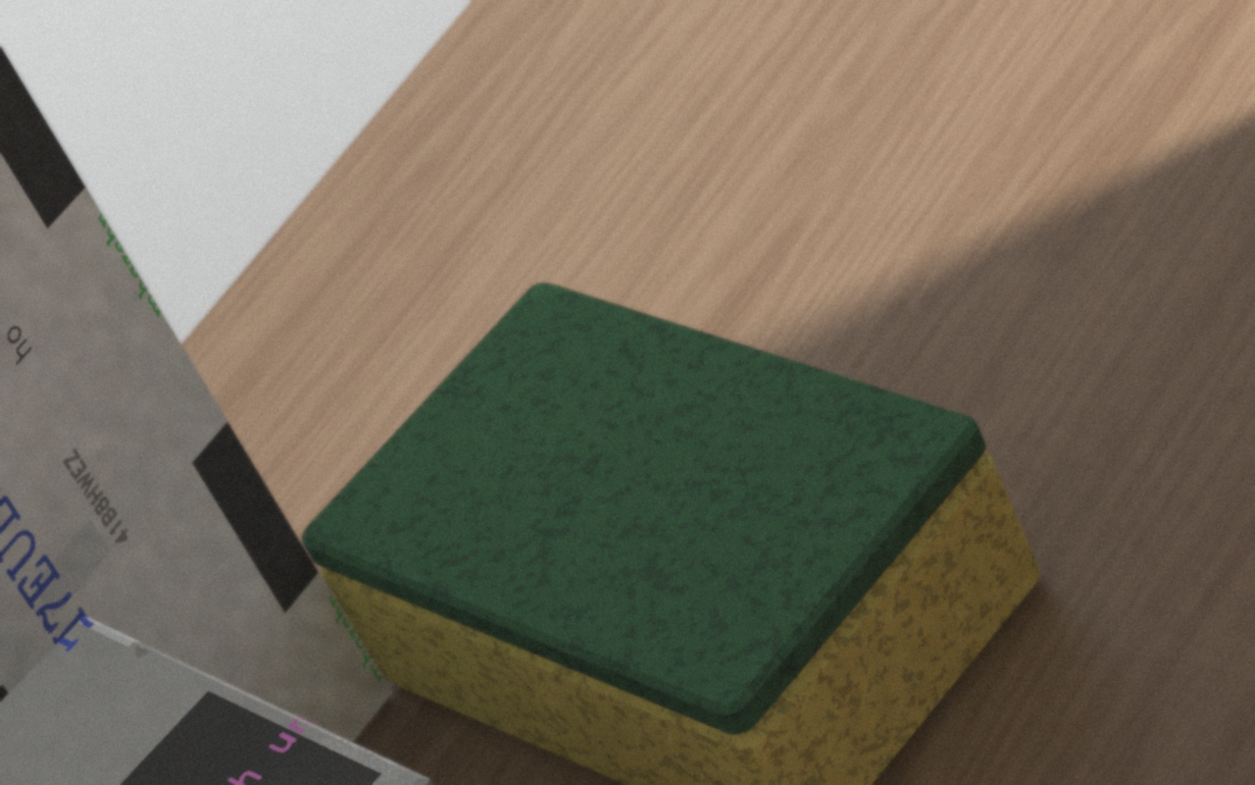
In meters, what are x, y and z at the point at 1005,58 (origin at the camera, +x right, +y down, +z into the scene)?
(0.061, -0.054, 0.635)

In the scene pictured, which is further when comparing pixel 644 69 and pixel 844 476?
pixel 644 69

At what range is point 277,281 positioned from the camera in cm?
66.4

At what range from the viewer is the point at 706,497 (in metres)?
0.536

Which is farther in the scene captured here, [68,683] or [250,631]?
[250,631]

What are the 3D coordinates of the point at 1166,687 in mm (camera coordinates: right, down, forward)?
(72, 39, 525)

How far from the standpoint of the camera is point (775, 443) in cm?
53.9

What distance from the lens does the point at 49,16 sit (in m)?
0.873

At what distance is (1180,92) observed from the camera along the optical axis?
0.613 meters

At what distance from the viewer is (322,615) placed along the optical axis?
1.852 feet

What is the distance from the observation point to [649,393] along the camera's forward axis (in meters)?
0.556

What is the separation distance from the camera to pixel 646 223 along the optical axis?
0.639 m

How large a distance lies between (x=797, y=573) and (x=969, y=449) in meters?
0.030

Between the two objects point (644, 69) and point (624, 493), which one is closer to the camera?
point (624, 493)

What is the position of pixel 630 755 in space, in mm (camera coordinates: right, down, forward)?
(0, 50, 537)

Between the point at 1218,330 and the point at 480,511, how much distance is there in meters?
0.112

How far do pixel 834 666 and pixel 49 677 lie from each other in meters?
0.103

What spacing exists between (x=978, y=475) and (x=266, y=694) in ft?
0.353

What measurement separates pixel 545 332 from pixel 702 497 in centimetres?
5.0

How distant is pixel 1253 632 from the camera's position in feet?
1.728

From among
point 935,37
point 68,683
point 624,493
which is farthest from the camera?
point 935,37

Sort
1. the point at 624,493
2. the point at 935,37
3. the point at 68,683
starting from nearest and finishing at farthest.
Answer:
the point at 68,683 → the point at 624,493 → the point at 935,37

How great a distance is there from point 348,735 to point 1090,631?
0.112 meters
